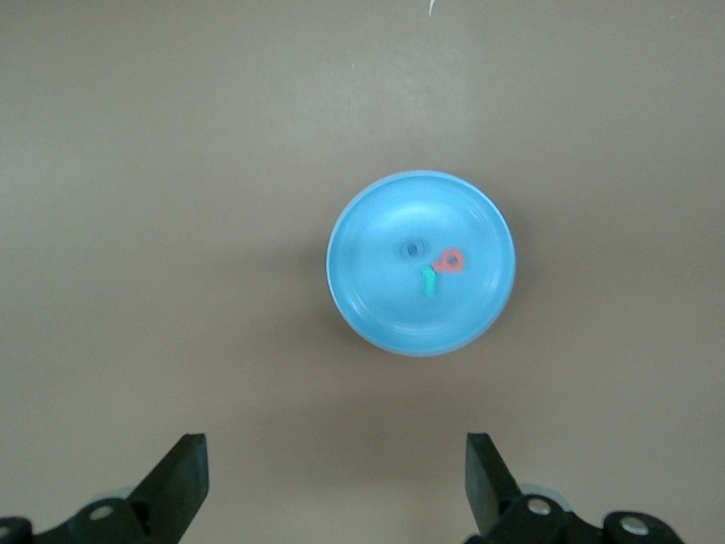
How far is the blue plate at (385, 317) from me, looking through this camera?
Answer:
~0.493 m
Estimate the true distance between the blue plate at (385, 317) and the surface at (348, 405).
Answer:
~0.123 m
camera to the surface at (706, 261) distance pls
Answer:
~0.472 m
